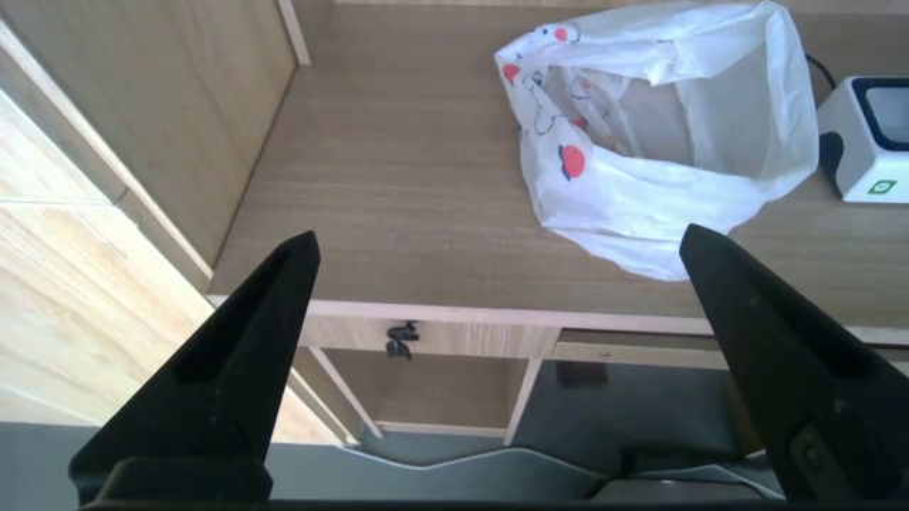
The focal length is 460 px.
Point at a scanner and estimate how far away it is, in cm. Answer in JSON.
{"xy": [874, 135], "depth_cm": 41.7}
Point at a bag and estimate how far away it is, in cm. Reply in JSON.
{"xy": [654, 128], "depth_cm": 50.1}
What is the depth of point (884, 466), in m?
0.067
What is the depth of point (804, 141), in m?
0.410
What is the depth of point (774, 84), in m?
0.428
